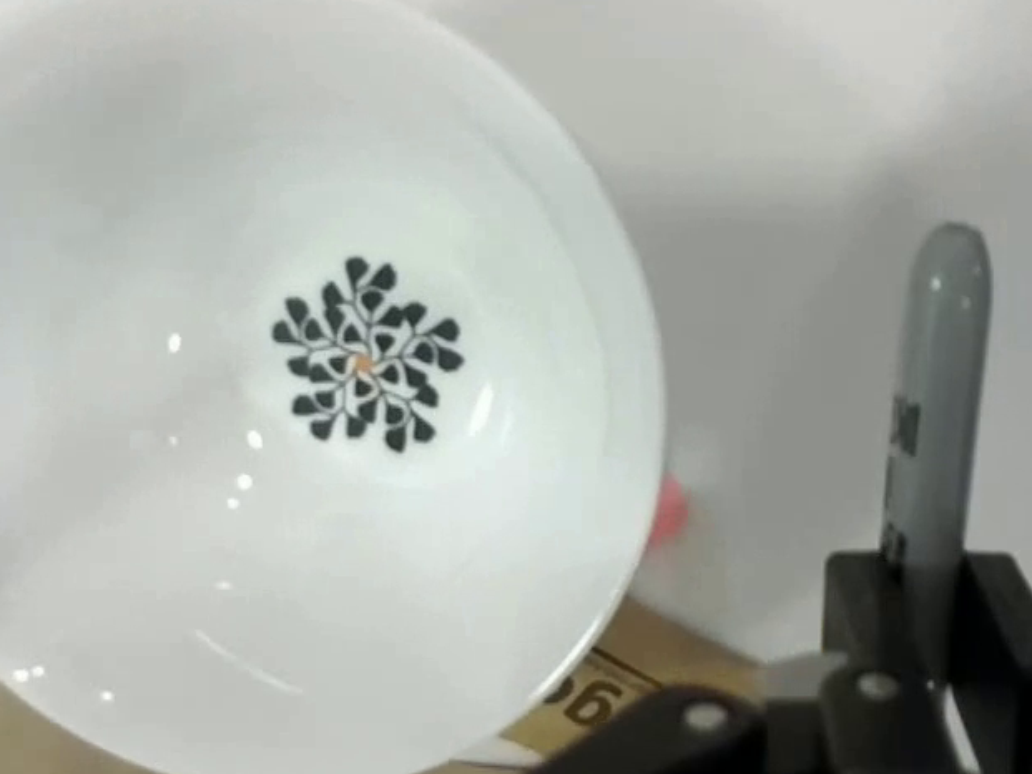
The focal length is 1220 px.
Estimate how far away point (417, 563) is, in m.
0.276
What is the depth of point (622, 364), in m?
0.215
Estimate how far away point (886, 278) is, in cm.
26.7
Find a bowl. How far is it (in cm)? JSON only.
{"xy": [173, 563], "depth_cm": 25.7}
